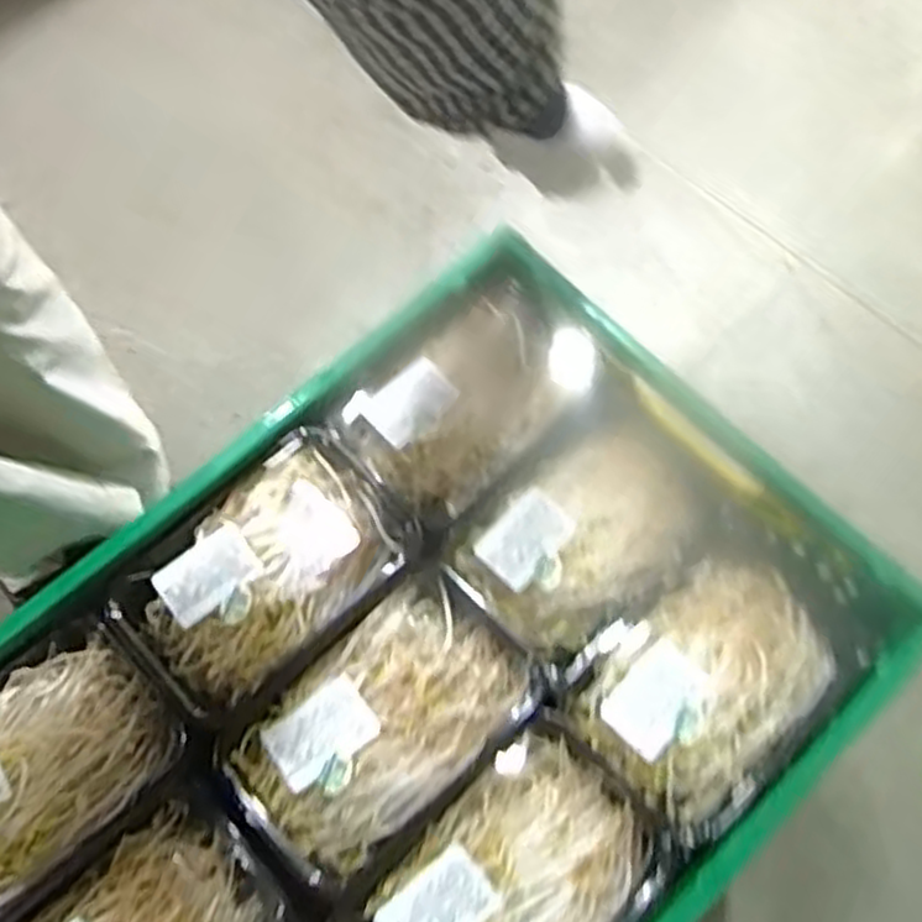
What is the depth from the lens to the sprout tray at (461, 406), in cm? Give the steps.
Edge pixels: (380, 478), (561, 308)
Physical size across the line of sight: about 17.1 cm
Apparent size = sqrt((561 - 380)^2 + (478 - 308)^2) = 248 px
Focal length: about 890 px
Depth = focal length * physical size / apparent size = 890 * 17.1 / 248 = 61.4 cm
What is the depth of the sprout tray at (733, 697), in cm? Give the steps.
Edge pixels: (809, 579), (630, 789)
Physical size across the line of sight: about 17.2 cm
Apparent size = sqrt((809 - 630)^2 + (789 - 579)^2) = 276 px
Depth = focal length * physical size / apparent size = 890 * 17.2 / 276 = 55.5 cm
